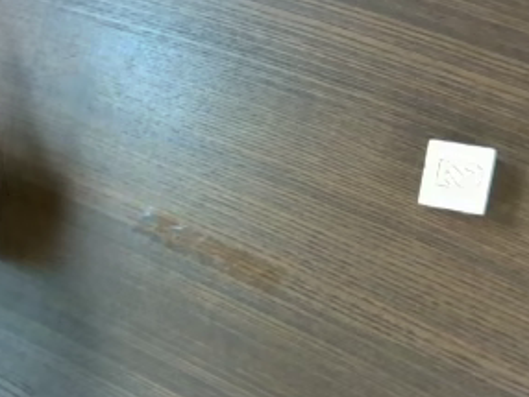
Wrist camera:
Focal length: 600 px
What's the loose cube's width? 3.1 cm
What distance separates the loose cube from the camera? 27.6 cm
